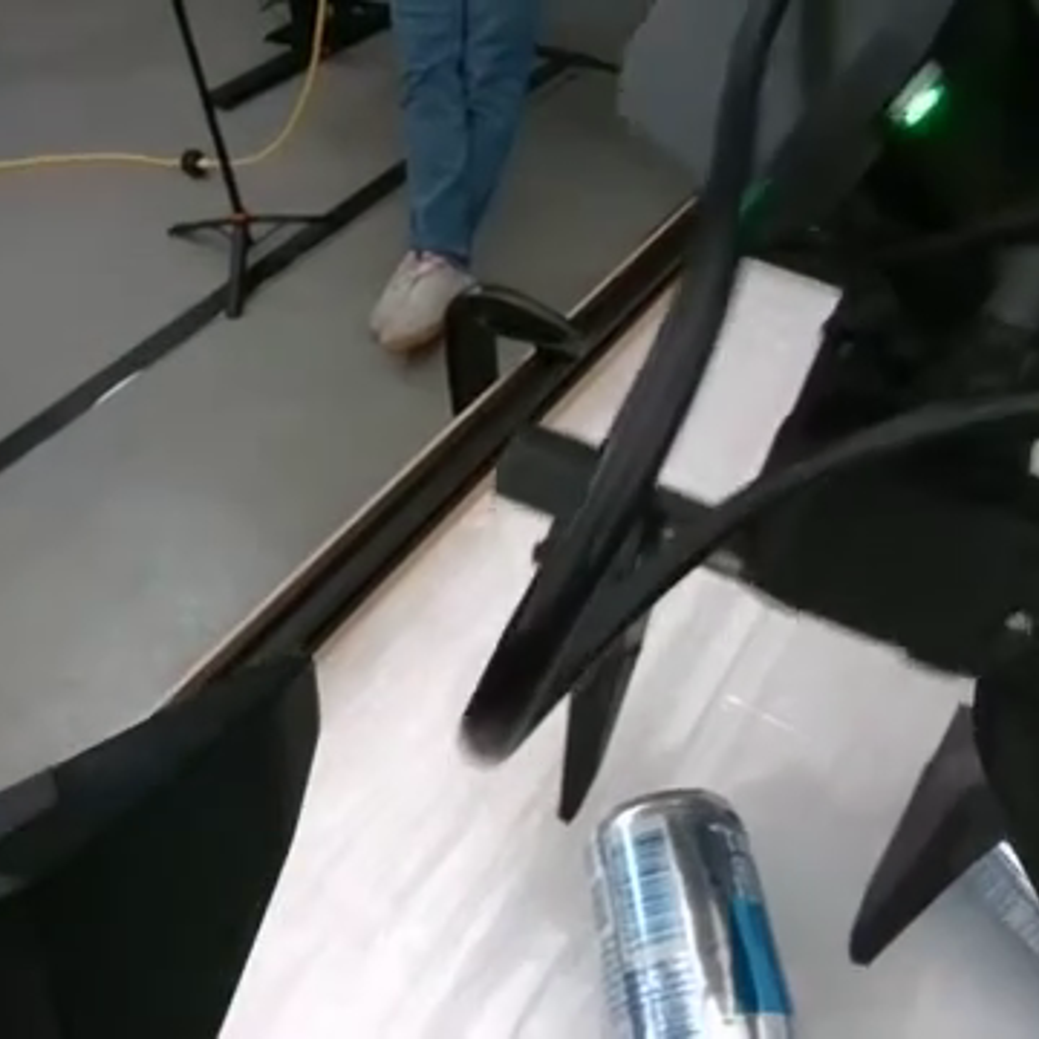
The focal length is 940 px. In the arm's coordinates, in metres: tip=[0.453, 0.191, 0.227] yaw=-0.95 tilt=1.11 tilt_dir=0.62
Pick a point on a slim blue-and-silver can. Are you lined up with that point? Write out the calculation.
Slim blue-and-silver can: pixel (694, 971)
Spot straight below the gripper: below the image
Offset right in the image: about 0.027 m
Offset up in the image: about 0.025 m
Image right, in the arm's axes = (cos(yaw), sin(yaw)) = (cos(-0.95), sin(-0.95)) = (0.582, -0.813)
Image up, in the arm's axes = (-sin(yaw), cos(yaw)) = (0.813, 0.582)
Move = offset right * image right + offset up * image up = 0.027 * (0.582, -0.813) + 0.025 * (0.813, 0.582) = (0.036, -0.007) m
New position = tip + move = (0.453, 0.191) + (0.036, -0.007) = (0.489, 0.184) m
Distance to move = sqrt(0.036^2 + (-0.007)^2) = 0.037 m
Lined up (within 0.02 m)? 0.037 >= 0.02, so no
